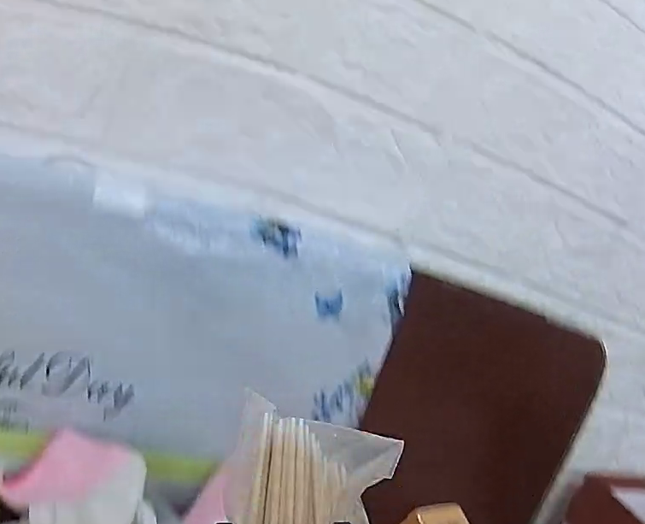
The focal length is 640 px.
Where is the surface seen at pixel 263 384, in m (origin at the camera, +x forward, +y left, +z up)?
(0.385, 0.036, -0.075)

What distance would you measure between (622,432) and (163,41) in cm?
51.6

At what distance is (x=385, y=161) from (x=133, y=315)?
0.181 m

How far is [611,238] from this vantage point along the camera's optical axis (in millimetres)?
475

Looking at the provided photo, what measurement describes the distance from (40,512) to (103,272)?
0.438 ft

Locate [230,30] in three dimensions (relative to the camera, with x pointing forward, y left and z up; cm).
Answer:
(34.6, 5.0, 13.5)

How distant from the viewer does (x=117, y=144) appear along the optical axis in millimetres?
344

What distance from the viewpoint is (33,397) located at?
0.338 m

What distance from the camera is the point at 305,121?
37.5 centimetres

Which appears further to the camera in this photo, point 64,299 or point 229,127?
point 229,127

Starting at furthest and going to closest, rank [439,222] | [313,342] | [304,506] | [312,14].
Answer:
[439,222], [313,342], [312,14], [304,506]

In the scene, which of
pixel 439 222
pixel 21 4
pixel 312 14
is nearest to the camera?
pixel 21 4

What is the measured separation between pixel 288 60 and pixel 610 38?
248 mm

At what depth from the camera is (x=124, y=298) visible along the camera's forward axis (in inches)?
13.52

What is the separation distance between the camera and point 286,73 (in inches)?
14.32

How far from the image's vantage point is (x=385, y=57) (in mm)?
380

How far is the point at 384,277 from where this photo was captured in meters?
0.394

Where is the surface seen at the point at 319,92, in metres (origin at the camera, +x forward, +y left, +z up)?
(0.373, 0.001, 0.102)

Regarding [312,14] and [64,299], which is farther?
[312,14]

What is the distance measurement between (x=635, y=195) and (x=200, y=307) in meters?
0.352

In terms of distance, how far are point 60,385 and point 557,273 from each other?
1.185 feet

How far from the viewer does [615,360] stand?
0.516 metres

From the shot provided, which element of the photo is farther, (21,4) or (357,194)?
(357,194)
